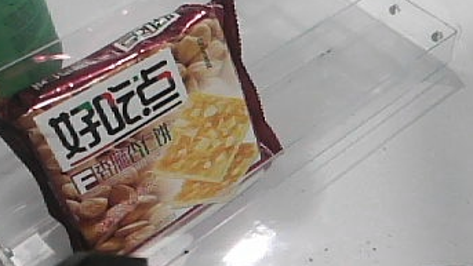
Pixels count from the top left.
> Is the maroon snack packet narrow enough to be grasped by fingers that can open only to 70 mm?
no
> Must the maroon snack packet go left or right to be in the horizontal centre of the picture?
right
